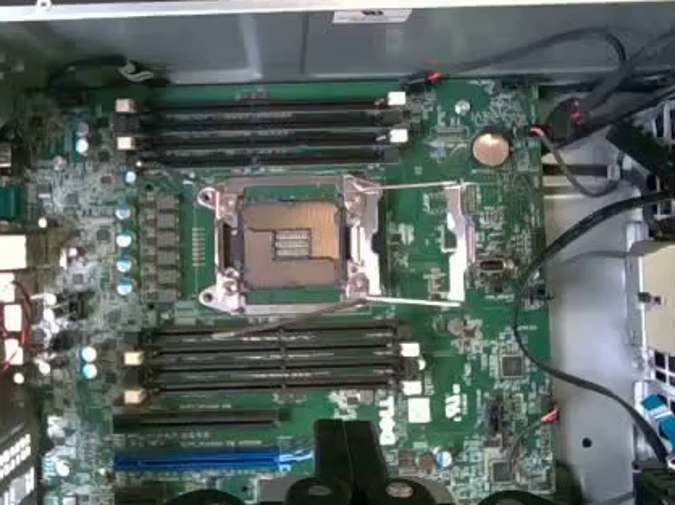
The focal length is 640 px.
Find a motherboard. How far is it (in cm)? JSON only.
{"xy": [268, 260], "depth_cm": 35.5}
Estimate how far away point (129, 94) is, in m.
0.361
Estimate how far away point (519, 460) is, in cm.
35.2
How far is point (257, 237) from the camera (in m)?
0.356
